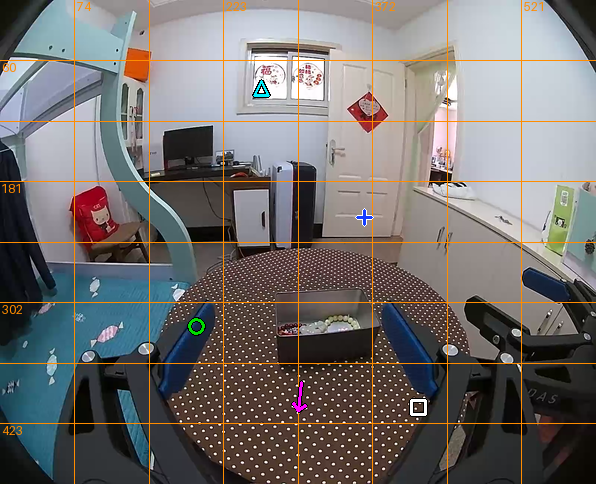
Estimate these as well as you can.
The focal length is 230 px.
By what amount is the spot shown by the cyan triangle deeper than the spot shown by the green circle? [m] roughly 1.881 m
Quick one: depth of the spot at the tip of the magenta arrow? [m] roughly 0.232 m
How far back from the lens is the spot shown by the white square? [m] roughly 0.215 m
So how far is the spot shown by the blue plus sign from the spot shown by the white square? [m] roughly 2.331 m
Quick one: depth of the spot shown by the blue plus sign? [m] roughly 2.429 m
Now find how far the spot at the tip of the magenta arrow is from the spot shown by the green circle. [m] roughly 0.226 m
